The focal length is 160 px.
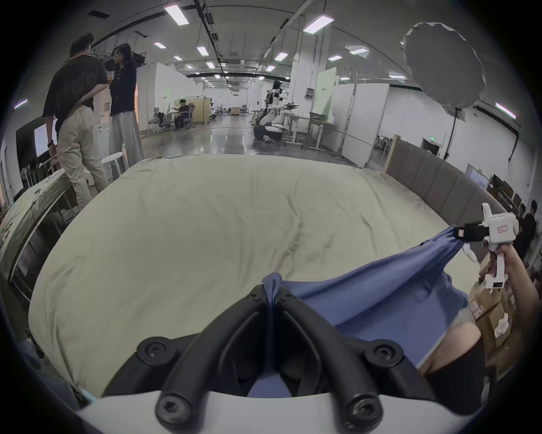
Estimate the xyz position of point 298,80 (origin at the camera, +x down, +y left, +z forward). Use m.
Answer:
(-4.946, -0.977, 4.341)

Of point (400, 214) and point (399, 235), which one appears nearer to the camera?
point (399, 235)

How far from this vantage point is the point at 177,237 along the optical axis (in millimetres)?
344

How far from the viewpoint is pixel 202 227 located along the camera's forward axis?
38.3cm

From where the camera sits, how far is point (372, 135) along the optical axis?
2261 millimetres

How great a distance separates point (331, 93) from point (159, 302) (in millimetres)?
4265

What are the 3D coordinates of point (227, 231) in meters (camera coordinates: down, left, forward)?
(0.034, 0.105, 0.382)

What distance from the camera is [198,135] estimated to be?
403.5cm

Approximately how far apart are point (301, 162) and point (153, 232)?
859mm

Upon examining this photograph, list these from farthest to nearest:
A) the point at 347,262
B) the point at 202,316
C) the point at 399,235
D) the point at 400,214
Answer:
the point at 400,214 > the point at 399,235 > the point at 347,262 > the point at 202,316

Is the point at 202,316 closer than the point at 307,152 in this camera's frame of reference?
Yes

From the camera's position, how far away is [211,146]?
3.035 meters

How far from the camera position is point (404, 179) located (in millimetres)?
986

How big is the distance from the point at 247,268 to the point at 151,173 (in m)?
0.713

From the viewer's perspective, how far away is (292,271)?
1.019ft

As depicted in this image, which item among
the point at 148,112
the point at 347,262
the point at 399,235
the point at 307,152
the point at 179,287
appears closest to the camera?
the point at 179,287

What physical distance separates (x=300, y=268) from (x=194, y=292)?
0.699 ft

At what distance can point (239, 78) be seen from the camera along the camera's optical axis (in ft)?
17.301

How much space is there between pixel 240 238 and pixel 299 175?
0.506 metres

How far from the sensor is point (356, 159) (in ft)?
9.324

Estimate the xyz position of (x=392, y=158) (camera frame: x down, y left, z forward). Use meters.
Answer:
(-0.515, -1.061, 1.085)

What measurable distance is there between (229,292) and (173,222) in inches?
10.20

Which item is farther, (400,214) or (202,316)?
(400,214)
